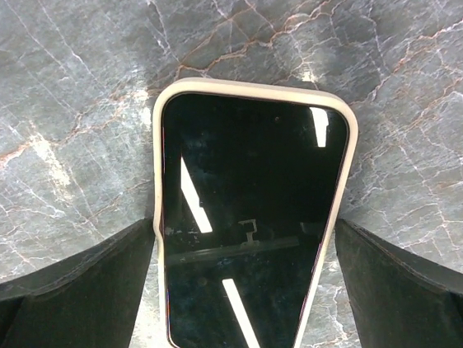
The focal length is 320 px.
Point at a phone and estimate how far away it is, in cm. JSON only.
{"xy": [254, 158], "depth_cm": 12.5}
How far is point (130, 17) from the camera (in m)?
0.11
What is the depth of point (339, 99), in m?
0.12
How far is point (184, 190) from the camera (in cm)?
13.2
